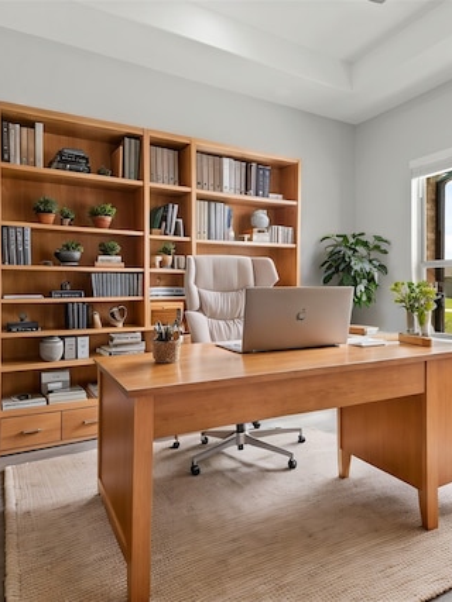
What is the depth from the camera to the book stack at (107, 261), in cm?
310.5
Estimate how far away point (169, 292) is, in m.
3.363
